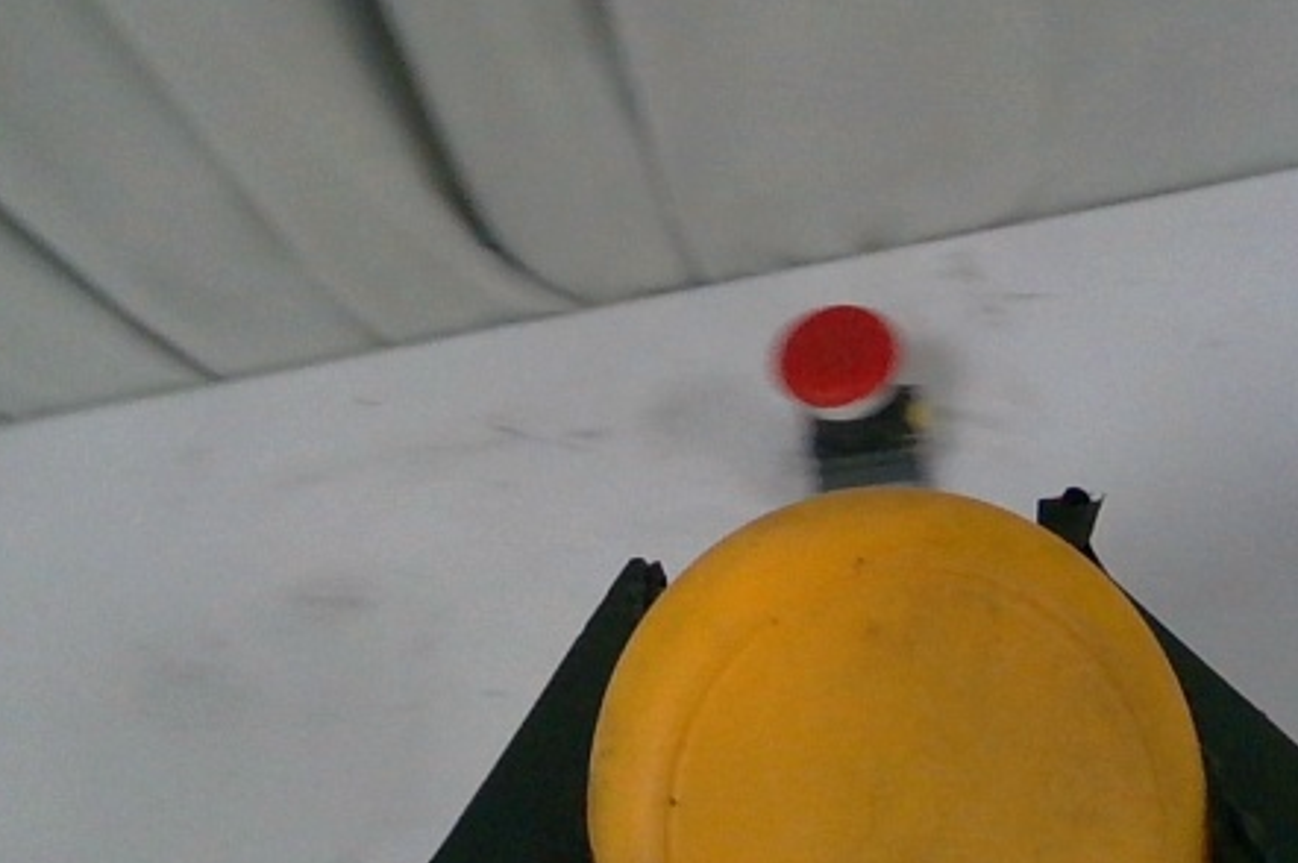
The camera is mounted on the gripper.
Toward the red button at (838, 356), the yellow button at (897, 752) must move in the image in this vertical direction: up.
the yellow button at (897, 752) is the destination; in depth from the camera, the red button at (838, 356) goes closer
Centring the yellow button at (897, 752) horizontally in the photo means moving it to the left.
